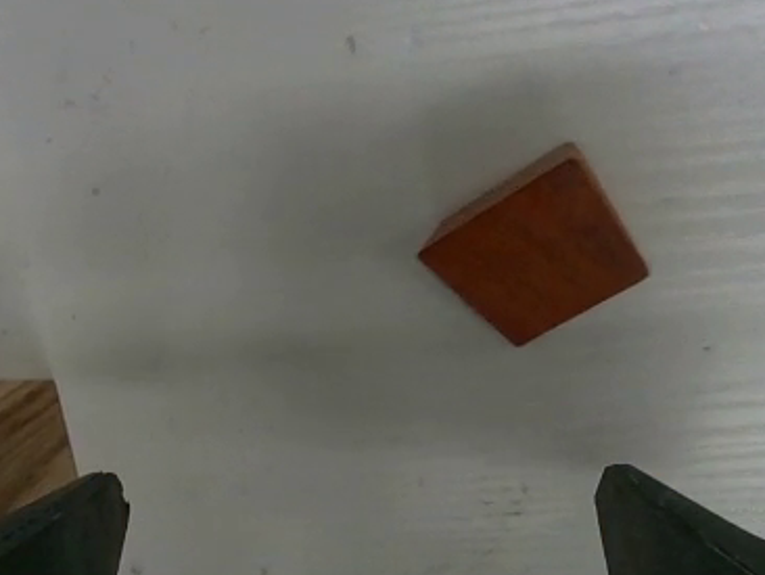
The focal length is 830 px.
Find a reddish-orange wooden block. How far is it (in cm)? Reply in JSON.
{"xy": [540, 247], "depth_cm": 13.8}
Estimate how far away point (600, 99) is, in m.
0.146
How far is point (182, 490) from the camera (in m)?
0.190
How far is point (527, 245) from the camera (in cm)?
13.7
